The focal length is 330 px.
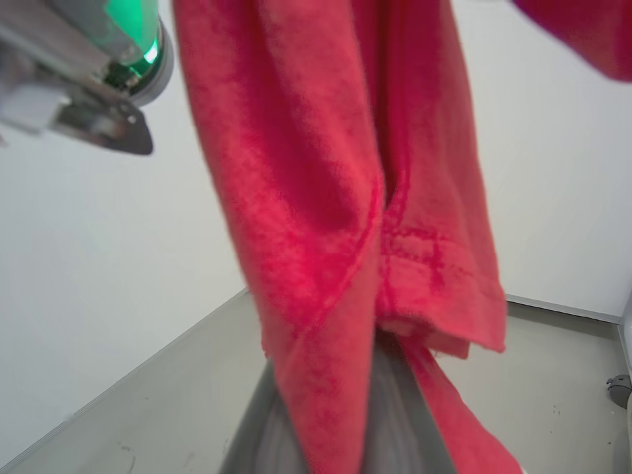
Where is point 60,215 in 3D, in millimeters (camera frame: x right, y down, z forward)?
(-454, -38, 573)

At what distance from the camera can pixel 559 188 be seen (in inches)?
25.65

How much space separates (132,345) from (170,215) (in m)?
0.300

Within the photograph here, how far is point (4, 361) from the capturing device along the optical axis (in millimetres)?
546

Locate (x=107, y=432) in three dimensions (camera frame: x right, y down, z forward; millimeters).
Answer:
(-441, 413, 677)

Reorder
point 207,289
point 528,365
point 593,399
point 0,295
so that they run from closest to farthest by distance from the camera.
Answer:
point 0,295
point 593,399
point 528,365
point 207,289

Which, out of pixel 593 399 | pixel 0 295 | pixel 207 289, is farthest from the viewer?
pixel 207 289

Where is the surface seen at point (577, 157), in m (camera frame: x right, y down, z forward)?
(0.523, -0.159, 0.616)

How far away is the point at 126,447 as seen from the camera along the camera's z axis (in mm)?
644

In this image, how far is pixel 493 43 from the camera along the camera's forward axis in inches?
24.20

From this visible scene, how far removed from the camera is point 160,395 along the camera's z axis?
0.752 m

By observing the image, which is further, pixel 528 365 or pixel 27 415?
pixel 528 365

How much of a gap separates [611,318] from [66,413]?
1.182m

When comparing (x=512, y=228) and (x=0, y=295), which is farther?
(x=512, y=228)

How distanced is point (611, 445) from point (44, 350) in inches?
40.43

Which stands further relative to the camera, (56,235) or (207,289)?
(207,289)

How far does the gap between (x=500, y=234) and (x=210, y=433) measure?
30.41 inches

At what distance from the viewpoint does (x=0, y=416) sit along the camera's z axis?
0.549 metres

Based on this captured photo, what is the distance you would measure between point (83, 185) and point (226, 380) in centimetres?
51.3

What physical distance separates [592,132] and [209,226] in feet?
2.830

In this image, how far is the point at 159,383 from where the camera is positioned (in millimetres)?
780

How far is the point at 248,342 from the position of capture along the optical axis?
870 mm

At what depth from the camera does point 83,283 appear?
623 mm
